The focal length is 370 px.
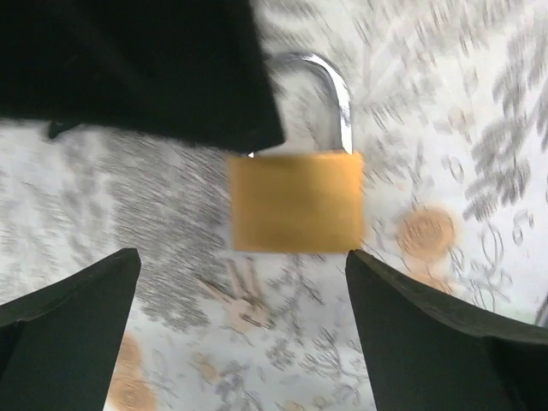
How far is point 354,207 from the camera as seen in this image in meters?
0.181

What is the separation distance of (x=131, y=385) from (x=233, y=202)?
0.181m

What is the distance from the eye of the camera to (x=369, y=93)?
0.179 metres

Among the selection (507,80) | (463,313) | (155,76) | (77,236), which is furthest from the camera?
(77,236)

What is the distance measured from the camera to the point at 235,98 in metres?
0.073

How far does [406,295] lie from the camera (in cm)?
9.8

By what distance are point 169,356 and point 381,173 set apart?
0.188 meters

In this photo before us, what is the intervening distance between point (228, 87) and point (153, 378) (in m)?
0.257

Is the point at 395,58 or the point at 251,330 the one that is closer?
the point at 395,58

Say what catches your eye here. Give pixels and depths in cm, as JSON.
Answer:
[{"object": "brass padlock", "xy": [296, 201], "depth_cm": 18.5}]

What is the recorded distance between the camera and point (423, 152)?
180 mm

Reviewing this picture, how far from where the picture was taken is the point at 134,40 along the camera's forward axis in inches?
2.22

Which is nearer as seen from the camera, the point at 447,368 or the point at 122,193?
the point at 447,368

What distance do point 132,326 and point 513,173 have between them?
0.807 feet

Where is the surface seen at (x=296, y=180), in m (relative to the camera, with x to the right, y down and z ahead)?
(0.011, -0.012, 0.182)

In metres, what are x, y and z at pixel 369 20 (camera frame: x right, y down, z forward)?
(0.043, -0.084, 0.171)

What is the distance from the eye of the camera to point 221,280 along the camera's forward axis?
0.226 metres

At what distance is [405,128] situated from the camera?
0.588ft
